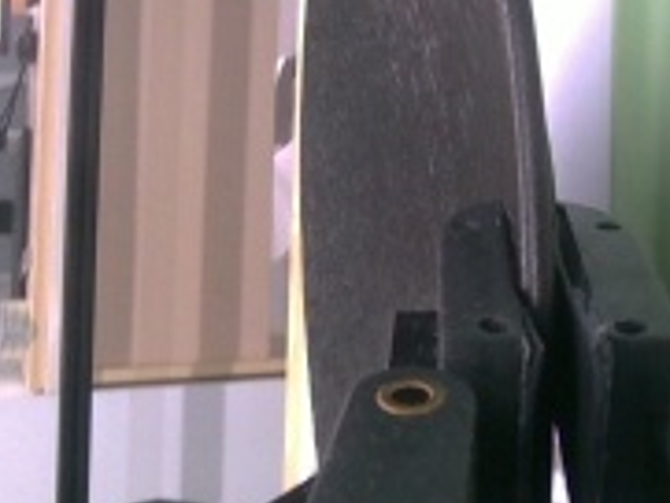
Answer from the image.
[request] What is the depth value of point (594, 149)? No need to be exact.
[reply] Approximately 27 centimetres
[request] Estimate the distance that separates point (168, 308) and point (594, 149). No need to be exact.
[reply] Approximately 134 centimetres
[request] Where along the depth axis is point (168, 308), counting from the camera? No need to be exact.
[reply] Approximately 154 centimetres
[request] Compute the depth of point (186, 112) in camera coordinates. No need to be exact.
[reply] Approximately 157 centimetres
